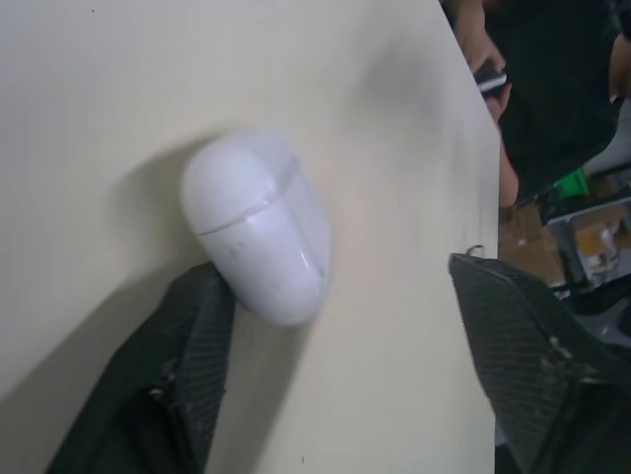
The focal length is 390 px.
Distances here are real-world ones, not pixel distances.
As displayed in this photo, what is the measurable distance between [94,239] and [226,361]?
36 millimetres

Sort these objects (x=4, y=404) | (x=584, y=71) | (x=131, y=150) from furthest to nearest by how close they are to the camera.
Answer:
(x=584, y=71)
(x=131, y=150)
(x=4, y=404)

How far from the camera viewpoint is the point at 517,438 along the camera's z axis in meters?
0.07

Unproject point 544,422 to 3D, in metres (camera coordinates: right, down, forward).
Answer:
(0.038, 0.031, 0.063)

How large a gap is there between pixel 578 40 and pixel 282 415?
113.5cm

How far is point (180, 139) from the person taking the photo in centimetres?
9.2

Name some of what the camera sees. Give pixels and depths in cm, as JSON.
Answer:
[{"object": "case", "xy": [259, 226], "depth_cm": 7.4}]

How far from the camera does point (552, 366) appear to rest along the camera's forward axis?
61 mm

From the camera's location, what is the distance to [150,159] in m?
0.09

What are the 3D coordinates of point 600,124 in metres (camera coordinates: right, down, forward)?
(0.697, -0.275, 0.921)

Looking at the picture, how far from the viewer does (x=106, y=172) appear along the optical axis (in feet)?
0.26

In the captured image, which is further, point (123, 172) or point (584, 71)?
point (584, 71)

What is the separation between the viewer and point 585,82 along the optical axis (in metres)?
0.91

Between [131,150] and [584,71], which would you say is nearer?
[131,150]

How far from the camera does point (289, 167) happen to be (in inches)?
3.36

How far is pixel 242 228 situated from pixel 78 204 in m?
0.03

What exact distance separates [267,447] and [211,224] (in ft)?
0.18

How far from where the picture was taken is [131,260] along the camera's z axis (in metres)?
0.08
